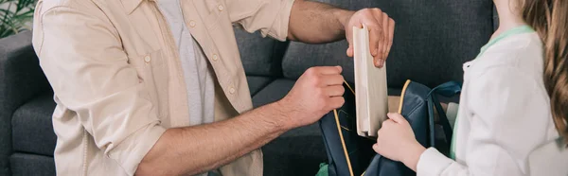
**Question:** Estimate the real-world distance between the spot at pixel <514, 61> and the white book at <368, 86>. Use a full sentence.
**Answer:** Measured point to point, the spot at pixel <514, 61> and the white book at <368, 86> are 0.28 m apart.

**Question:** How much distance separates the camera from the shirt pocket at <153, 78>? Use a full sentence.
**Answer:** The shirt pocket at <153, 78> appears at a camera distance of 2.17 m.

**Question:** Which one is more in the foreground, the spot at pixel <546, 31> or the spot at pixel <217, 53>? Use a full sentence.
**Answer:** Looking at the spot at pixel <546, 31> and the spot at pixel <217, 53>, the camera sits closer to the spot at pixel <546, 31>.

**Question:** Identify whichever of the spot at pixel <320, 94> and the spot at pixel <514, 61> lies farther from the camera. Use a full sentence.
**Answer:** Looking at the spot at pixel <320, 94> and the spot at pixel <514, 61>, the one further back is the spot at pixel <320, 94>.

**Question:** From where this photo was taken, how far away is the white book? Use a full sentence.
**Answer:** The distance between the lens and the white book is 1.91 m.

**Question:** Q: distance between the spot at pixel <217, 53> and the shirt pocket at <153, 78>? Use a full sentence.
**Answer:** The distance from the spot at pixel <217, 53> to the shirt pocket at <153, 78> is 0.16 m.

